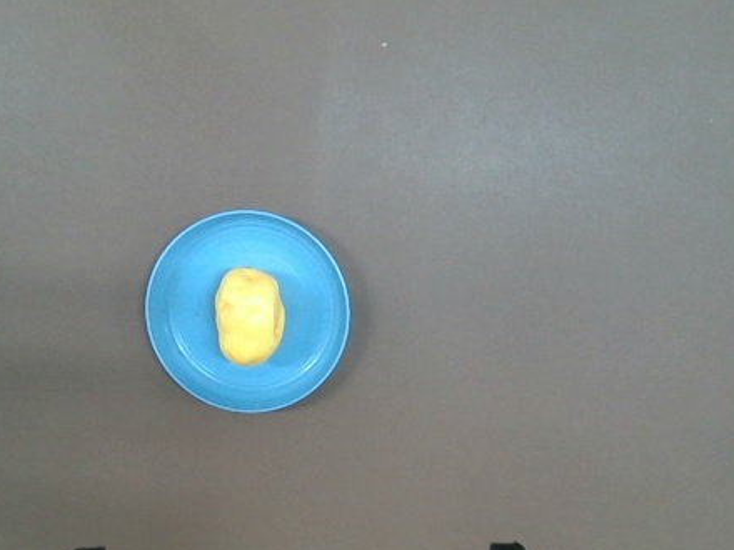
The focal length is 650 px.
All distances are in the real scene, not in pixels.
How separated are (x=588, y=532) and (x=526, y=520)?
0.218ft

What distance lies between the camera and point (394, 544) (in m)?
0.67

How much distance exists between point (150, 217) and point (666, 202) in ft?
1.64

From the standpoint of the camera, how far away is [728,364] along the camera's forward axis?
0.65m

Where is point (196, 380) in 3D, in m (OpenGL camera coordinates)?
(-0.171, -0.106, -0.632)

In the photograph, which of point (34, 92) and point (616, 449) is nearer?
point (34, 92)

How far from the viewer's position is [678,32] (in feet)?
2.02

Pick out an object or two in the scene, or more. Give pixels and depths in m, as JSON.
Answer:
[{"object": "potato", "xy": [251, 317], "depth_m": 0.586}]

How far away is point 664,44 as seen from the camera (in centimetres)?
61.8

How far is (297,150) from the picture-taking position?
62.6cm

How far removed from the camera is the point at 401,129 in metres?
0.62

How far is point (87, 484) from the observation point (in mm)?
659

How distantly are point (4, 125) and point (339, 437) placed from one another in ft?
1.48

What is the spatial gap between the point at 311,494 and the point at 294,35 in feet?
1.49

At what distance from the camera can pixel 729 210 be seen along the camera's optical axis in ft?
2.08

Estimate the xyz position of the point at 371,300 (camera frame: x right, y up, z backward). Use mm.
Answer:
(3, -26, -641)
